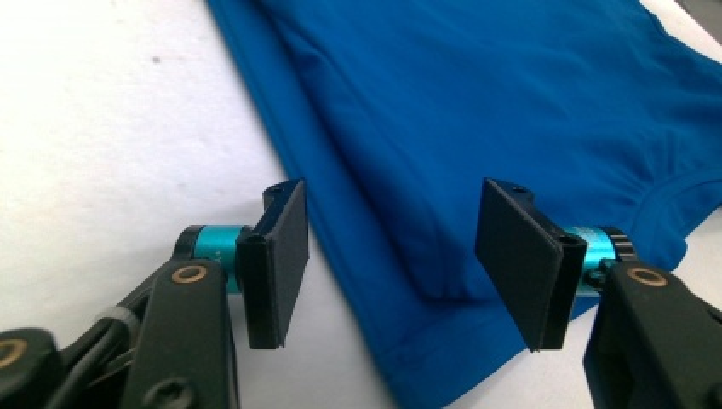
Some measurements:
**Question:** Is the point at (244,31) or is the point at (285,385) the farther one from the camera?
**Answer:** The point at (244,31).

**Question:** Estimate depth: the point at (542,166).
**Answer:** 16 centimeters.

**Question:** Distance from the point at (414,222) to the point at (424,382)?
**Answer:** 5 centimeters.

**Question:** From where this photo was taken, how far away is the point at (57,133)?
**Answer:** 10 centimeters.

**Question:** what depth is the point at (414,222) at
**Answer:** 12 centimeters.

